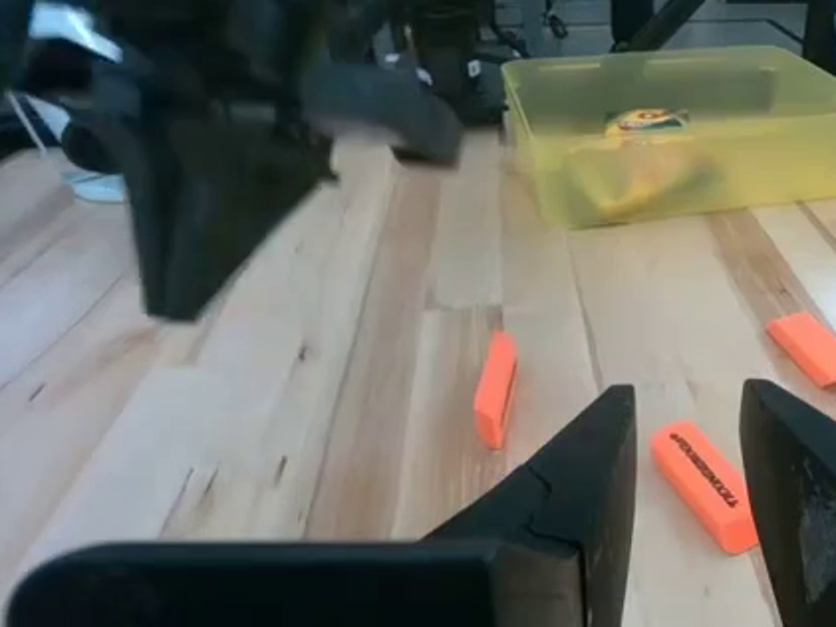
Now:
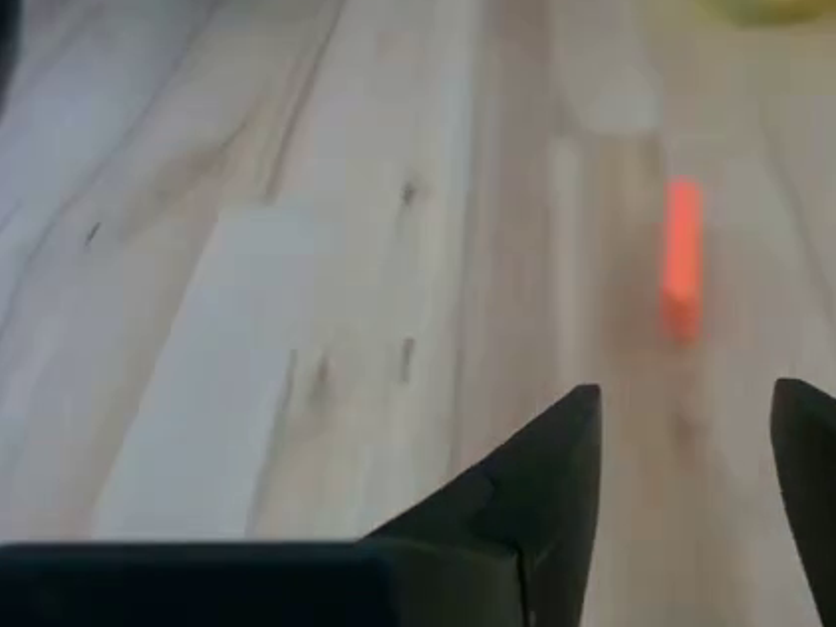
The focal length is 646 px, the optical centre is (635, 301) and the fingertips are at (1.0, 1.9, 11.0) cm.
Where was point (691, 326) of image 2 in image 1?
[498, 438]
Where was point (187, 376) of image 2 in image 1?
[99, 490]
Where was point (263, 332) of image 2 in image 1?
[168, 456]
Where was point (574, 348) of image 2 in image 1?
[413, 458]
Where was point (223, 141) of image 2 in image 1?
[158, 321]
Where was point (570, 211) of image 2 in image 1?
[426, 362]
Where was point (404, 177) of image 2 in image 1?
[301, 343]
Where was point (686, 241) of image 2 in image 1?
[499, 377]
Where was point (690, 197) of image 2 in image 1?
[507, 347]
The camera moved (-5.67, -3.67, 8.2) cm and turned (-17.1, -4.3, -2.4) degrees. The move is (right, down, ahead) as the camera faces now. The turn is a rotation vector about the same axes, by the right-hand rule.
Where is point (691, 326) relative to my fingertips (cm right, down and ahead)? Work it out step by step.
Same point in image 1: (498, 438)
Lens distortion: small
With the camera's turn undone = (498, 438) rotated by (17.1, 4.3, 2.4) degrees = (549, 238)
Parallax in x = 549 − 691 = -142 px
Pixels from centre = 549 − 635 = -86 px
Depth = (focal length × move right − pixels from centre × move ahead) / parallax = (646 × (-5.67) − (-86) × 8.2) / (-142) = (-3662.82 − (-705.2)) / (-142) = -2957.62 / (-142) = 20.8 cm
Right of the camera = (x − centre x) × depth / focal length = (691 − 635) × 20.8 / 646 = 1.8 cm
Down from the camera = (y − centre y) × depth / focal length = (326 − 301) × 20.8 / 646 = 0.8 cm
From the fingertips = (right, down, depth) − fingertips = (1.8, 0.8, 20.8) − (1.0, 1.9, 11.0) = (0.8, -1.1, 9.8) cm
Would the fingertips close on that exact spot? no
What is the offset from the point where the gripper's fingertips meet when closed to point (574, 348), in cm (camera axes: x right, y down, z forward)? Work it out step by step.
Same point in image 1: (413, 458)
Lens distortion: small
With the camera's turn undone = (413, 458) rotated by (17.1, 4.3, 2.4) degrees = (469, 253)
Parallax in x = 469 − 574 = -105 px
Pixels from centre = 469 − 635 = -166 px
Depth = (focal length × move right − pixels from centre × move ahead) / parallax = (646 × (-5.67) − (-166) × 8.2) / (-105) = (-3662.82 − (-1361.2)) / (-105) = -2301.62 / (-105) = 21.9 cm
Right of the camera = (x − centre x) × depth / focal length = (574 − 635) × 21.9 / 646 = -2.1 cm
Down from the camera = (y − centre y) × depth / focal length = (348 − 301) × 21.9 / 646 = 1.6 cm
From the fingertips = (right, down, depth) − fingertips = (-2.1, 1.6, 21.9) − (1.0, 1.9, 11.0) = (-3.1, -0.3, 10.9) cm
Would the fingertips close on that exact spot? no
